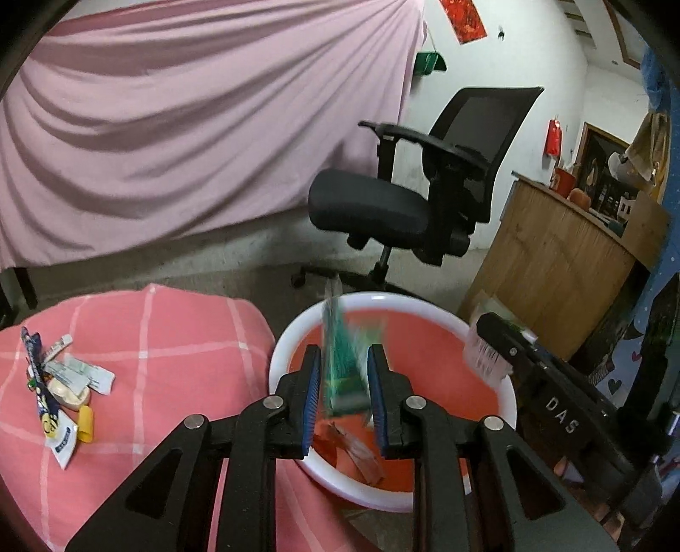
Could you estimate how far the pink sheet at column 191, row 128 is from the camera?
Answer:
640 millimetres
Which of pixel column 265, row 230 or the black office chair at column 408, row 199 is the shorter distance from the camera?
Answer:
the black office chair at column 408, row 199
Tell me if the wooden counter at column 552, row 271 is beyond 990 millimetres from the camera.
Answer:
nope
